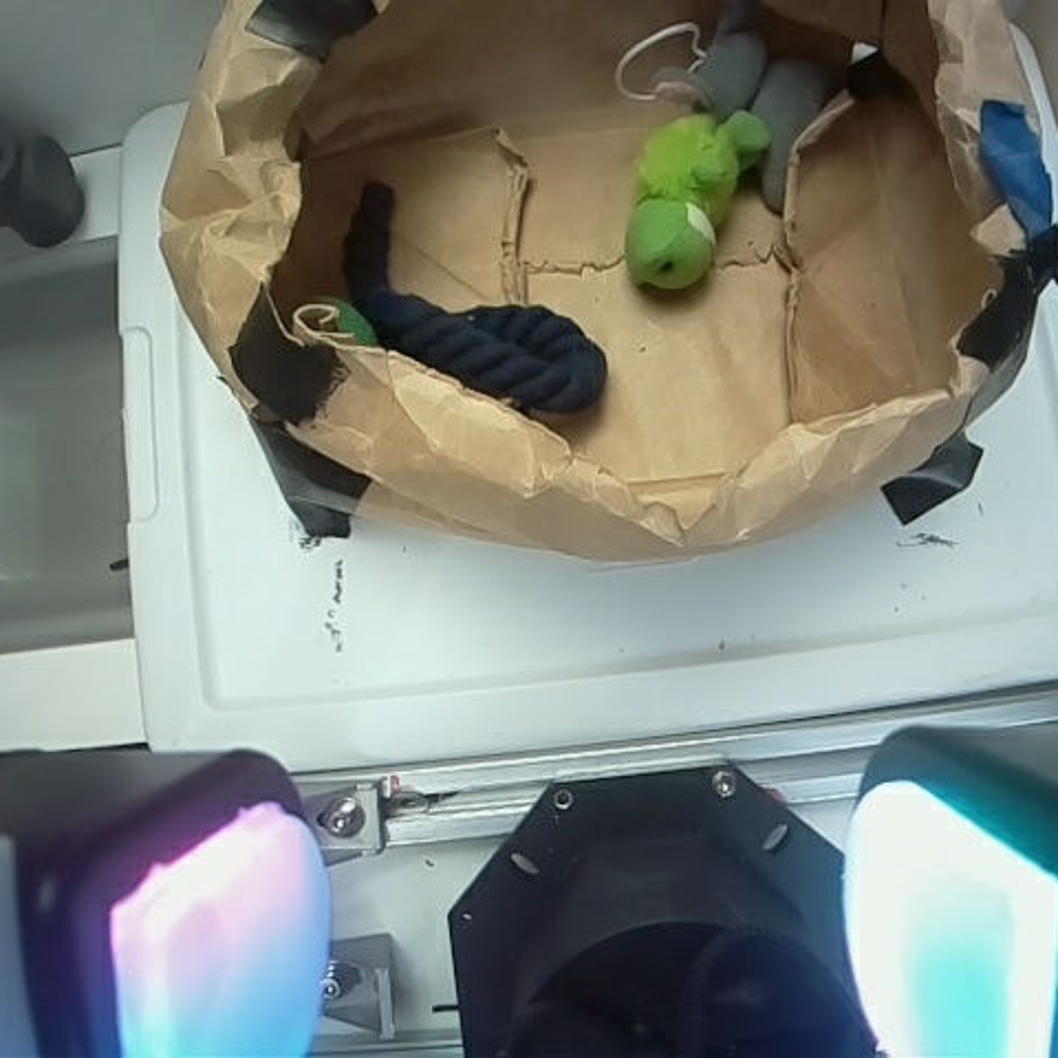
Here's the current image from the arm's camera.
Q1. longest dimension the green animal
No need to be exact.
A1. 67 mm

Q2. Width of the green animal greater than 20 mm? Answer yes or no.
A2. yes

